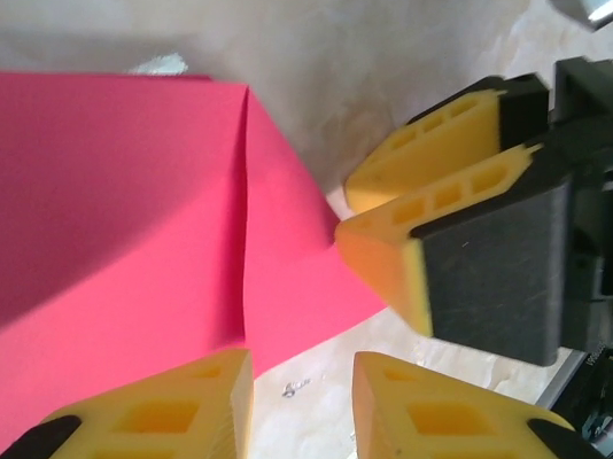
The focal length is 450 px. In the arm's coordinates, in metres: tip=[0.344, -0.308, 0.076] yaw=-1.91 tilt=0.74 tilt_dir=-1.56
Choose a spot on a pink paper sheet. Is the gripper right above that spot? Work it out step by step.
Pink paper sheet: at (138, 226)
Going straight down, the gripper lands at: (176, 285)
Offset right in the picture ≈ -0.010 m
Offset up in the picture ≈ 0.020 m
Picture right, in the arm's axes = (cos(yaw), sin(yaw)) = (cos(-1.91), sin(-1.91)) = (-0.333, -0.943)
Picture up, in the arm's axes = (-sin(yaw), cos(yaw)) = (0.943, -0.333)
Move = offset right × picture right + offset up × picture up = -0.010 × (-0.333, -0.943) + 0.020 × (0.943, -0.333) = (0.022, 0.003) m
Goal = tip + move = (0.344, -0.308) + (0.022, 0.003) = (0.366, -0.305) m
Distance to move = √(0.022² + 0.003²) = 0.022 m
Lined up (within 0.02 m)? 0.022 ≥ 0.02, so no
